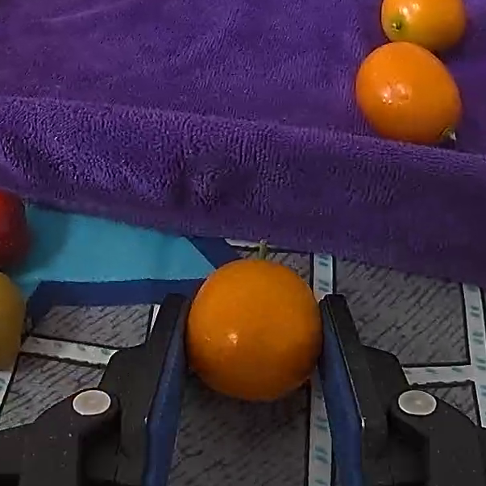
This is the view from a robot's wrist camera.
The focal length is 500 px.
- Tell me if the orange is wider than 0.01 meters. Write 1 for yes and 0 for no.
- 1
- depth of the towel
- Approximately 0.201 meters
